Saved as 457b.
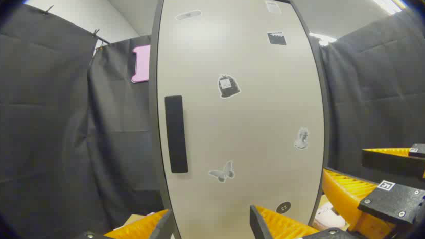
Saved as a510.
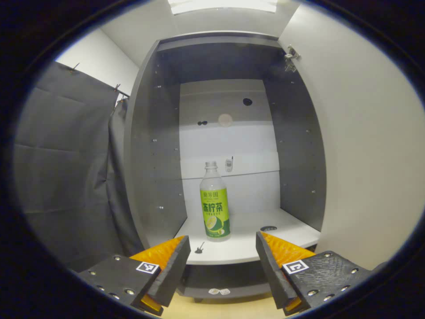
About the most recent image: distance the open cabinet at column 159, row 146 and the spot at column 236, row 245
About 0.339 m
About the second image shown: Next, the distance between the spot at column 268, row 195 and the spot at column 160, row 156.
About 0.416 m
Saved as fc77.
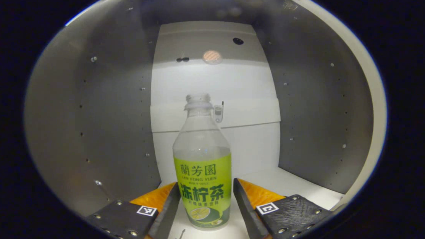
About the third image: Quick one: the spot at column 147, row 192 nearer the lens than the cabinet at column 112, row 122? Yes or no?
No
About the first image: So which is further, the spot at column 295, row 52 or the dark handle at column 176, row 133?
The spot at column 295, row 52
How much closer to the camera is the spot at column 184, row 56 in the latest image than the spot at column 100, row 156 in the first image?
0.617 m
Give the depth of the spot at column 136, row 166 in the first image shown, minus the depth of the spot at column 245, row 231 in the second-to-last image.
0.587 m
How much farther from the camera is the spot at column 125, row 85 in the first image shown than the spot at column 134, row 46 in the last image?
0.898 m
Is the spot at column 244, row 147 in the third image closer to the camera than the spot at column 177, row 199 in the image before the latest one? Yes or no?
Yes
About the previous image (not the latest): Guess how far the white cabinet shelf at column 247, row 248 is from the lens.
About 0.261 m
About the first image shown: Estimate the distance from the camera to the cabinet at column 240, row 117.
About 0.312 m
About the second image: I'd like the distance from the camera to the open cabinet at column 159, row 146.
About 0.336 m
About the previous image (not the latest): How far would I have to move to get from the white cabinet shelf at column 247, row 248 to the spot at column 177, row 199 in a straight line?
About 0.275 m
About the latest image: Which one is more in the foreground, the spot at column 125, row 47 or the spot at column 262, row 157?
The spot at column 125, row 47
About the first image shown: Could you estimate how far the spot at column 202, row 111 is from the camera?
About 0.307 m
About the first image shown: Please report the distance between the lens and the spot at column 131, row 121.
About 1.036 m
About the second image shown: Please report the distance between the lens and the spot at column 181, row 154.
About 0.523 m
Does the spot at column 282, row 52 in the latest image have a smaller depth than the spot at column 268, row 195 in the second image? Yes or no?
Yes
